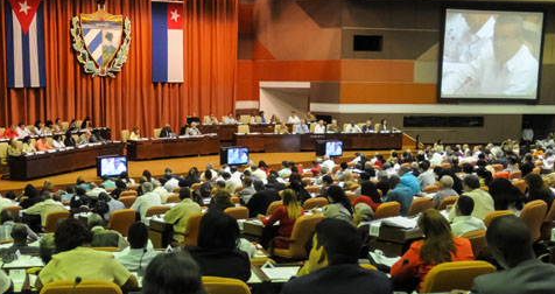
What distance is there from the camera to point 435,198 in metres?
7.84

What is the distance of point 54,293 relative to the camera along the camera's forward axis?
3.24m

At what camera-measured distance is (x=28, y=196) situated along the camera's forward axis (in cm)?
852

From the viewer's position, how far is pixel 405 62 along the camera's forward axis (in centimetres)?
2080

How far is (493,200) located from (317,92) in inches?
552

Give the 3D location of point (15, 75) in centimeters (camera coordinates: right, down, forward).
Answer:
(-651, -179, 1559)

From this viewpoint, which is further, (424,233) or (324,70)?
(324,70)

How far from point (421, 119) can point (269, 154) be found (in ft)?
19.9

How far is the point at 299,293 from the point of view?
2617 millimetres

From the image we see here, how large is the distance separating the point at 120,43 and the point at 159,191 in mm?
10287

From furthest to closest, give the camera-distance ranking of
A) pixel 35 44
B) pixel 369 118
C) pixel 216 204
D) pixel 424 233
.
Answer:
pixel 369 118 > pixel 35 44 > pixel 216 204 > pixel 424 233

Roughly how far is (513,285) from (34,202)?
22.3ft

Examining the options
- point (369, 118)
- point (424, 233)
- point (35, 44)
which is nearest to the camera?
point (424, 233)

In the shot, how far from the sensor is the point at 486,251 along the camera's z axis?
629 centimetres

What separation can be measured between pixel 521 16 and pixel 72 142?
1471 centimetres

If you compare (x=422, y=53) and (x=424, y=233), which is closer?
(x=424, y=233)

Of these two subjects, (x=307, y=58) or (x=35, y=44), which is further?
(x=307, y=58)

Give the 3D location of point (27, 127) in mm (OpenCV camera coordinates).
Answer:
(-5953, -460, 14903)

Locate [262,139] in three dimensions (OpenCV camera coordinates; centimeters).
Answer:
(-41, -21, 1768)

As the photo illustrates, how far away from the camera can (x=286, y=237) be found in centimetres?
663

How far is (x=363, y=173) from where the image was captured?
31.6 ft

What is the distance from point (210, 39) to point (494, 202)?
1412 cm

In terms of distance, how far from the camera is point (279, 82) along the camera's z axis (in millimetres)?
21784
